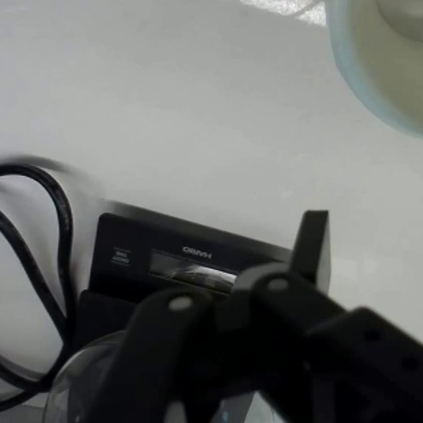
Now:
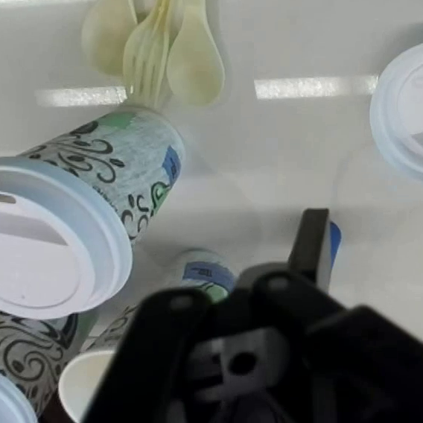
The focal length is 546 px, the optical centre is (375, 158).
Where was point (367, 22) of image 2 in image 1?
out of view
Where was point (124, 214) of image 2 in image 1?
out of view
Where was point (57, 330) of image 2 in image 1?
out of view
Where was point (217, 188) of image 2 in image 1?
out of view
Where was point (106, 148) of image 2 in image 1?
out of view
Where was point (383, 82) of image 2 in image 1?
out of view
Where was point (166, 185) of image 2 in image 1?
out of view
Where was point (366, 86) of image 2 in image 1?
out of view
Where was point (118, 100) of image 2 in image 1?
out of view
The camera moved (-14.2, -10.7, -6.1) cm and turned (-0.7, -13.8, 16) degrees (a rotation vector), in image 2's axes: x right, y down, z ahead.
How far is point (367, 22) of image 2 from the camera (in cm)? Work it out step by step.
Match in image 1: out of view, so can't triangulate
Estimated depth: about 32.0 cm
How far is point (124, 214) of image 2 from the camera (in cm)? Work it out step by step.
Match in image 1: out of view, so can't triangulate
Estimated depth: about 27.7 cm
